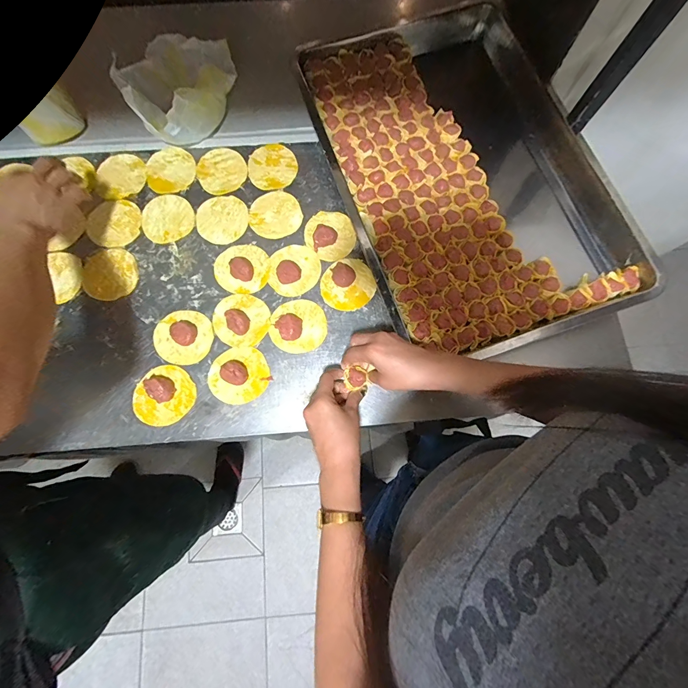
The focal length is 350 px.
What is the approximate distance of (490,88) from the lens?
644mm

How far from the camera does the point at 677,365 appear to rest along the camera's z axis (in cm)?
145.1

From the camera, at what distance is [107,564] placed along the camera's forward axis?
475 millimetres

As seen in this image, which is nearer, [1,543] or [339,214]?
[1,543]

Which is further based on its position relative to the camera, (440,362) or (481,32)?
(481,32)

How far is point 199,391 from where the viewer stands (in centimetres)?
49.9

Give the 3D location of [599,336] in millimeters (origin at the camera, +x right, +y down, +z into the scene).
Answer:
(391, -12, 532)

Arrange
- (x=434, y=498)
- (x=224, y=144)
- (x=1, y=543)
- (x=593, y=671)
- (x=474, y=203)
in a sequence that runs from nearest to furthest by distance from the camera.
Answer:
1. (x=593, y=671)
2. (x=434, y=498)
3. (x=1, y=543)
4. (x=474, y=203)
5. (x=224, y=144)

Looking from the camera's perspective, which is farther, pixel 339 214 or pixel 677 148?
pixel 677 148

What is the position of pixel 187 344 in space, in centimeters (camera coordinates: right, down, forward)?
(-22.5, 0.0, 50.1)

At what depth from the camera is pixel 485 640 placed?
148 mm

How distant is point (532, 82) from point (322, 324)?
542 mm

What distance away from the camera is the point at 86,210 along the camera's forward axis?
0.560 metres

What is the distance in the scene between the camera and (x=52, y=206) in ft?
1.466

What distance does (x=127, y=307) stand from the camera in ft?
1.718

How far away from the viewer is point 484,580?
0.164 metres

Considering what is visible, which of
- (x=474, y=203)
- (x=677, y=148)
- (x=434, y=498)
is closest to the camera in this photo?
(x=434, y=498)

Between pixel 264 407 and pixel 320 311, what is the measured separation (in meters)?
0.163

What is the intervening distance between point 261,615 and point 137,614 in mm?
386

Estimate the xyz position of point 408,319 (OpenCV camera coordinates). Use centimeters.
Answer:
(9.1, -3.5, 49.3)

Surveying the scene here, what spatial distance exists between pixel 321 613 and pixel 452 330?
14.13 inches

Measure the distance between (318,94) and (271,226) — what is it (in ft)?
0.792

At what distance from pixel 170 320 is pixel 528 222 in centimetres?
59.2
